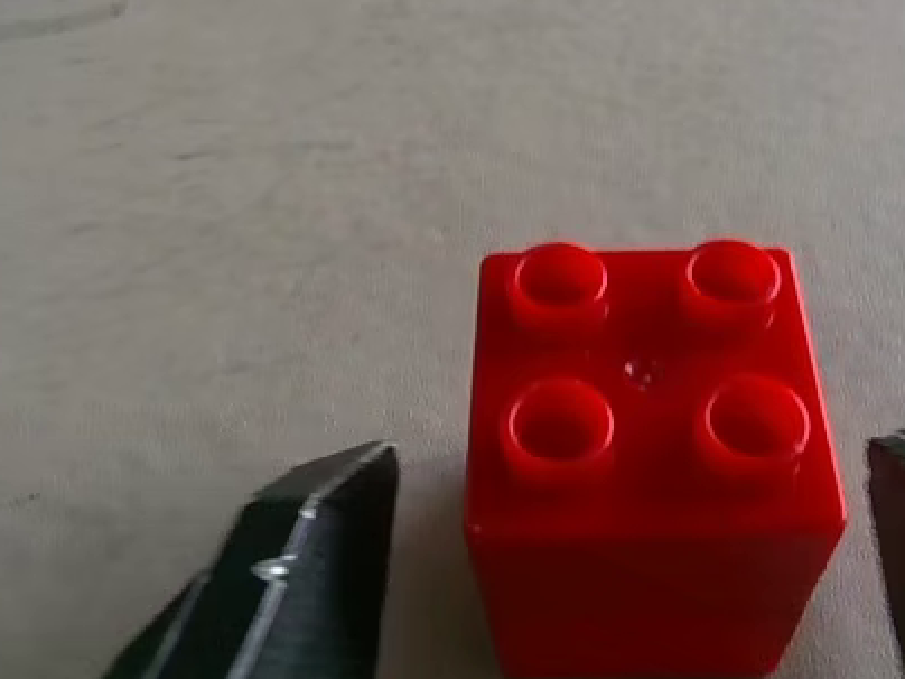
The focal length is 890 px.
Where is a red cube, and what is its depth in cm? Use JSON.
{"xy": [657, 500], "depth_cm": 8.0}
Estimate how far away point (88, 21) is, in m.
0.187
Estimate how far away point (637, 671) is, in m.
0.098
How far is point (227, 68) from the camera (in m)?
0.176
